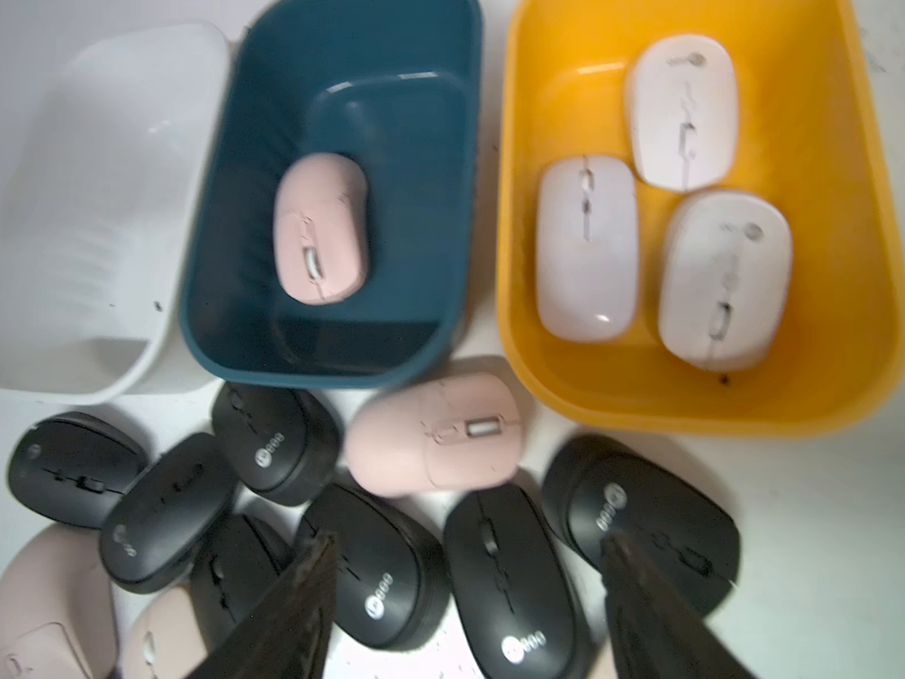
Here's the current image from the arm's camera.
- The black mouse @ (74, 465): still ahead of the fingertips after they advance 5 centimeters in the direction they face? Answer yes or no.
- yes
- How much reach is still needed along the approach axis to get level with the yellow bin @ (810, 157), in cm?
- 15.4 centimeters in the pointing direction.
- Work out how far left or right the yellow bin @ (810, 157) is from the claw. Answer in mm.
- Around 176 millimeters right.
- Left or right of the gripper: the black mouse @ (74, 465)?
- For the black mouse @ (74, 465), it's left.
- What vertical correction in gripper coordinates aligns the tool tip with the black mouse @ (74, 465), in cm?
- You'd move 9.5 centimeters down.
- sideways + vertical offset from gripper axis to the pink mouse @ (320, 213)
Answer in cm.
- You'd move 9.8 centimeters left and 4.4 centimeters up.
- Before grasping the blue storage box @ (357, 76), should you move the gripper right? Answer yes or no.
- no
